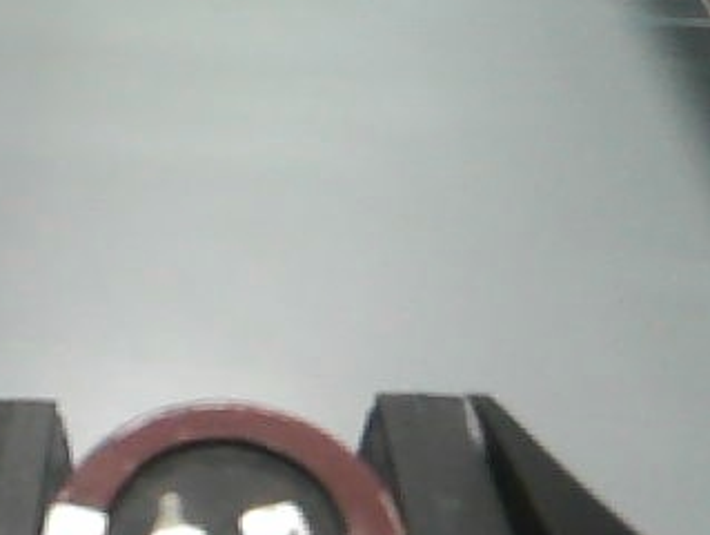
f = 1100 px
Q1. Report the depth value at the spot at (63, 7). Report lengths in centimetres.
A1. about 207.4 cm

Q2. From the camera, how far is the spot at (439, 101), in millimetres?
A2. about 2017 mm

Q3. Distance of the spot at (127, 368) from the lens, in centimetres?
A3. about 144.5 cm

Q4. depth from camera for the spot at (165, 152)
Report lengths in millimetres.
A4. about 1787 mm

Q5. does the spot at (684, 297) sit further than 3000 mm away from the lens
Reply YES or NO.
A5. NO

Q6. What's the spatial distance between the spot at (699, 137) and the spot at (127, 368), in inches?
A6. about 44.9 in

